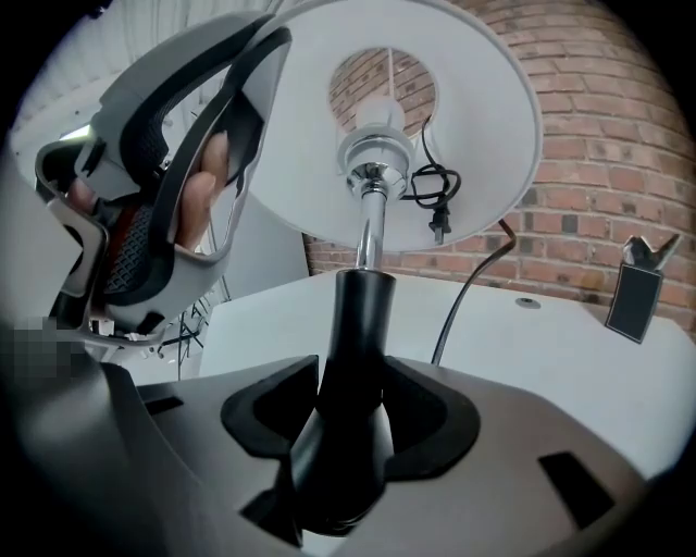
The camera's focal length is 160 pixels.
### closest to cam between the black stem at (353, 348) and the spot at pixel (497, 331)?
The black stem at (353, 348).

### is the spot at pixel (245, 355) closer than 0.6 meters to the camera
Yes.

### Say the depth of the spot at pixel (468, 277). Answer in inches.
16.4 inches.

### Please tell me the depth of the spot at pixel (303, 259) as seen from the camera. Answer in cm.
103.1 centimeters.

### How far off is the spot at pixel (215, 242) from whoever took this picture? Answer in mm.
672 millimeters.

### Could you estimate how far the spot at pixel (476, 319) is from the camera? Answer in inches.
10.2 inches.

